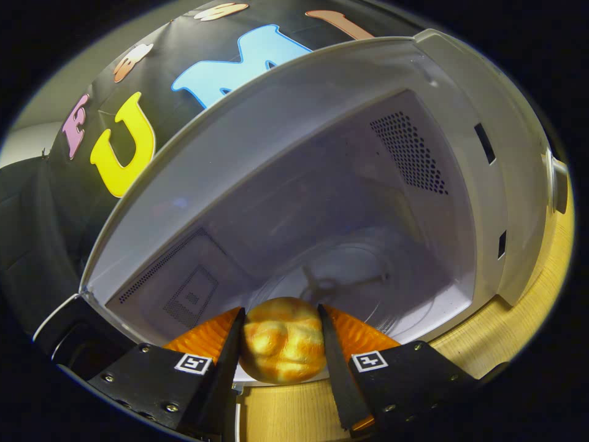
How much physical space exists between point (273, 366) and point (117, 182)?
0.66 metres

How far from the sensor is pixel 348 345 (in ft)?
0.27

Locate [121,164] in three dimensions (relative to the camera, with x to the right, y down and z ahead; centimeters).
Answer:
(-50.6, -20.1, 40.4)

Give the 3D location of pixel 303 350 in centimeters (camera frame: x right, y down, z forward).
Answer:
(0.6, 8.4, 9.2)

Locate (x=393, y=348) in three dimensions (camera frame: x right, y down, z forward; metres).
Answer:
(0.046, 0.065, 0.064)

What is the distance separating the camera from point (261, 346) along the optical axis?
0.09 metres

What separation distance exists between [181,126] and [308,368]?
553 mm

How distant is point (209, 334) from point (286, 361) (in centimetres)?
4.8

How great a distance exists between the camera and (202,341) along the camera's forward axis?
82 mm

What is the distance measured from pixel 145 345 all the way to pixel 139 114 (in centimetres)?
63.7

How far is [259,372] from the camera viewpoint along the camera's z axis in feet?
0.28

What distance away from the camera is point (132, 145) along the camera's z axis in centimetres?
39.0

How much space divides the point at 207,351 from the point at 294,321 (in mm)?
58

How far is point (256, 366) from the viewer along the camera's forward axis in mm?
86

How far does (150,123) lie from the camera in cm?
37.5

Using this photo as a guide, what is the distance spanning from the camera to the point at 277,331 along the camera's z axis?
10.1cm

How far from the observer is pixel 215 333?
0.09 meters
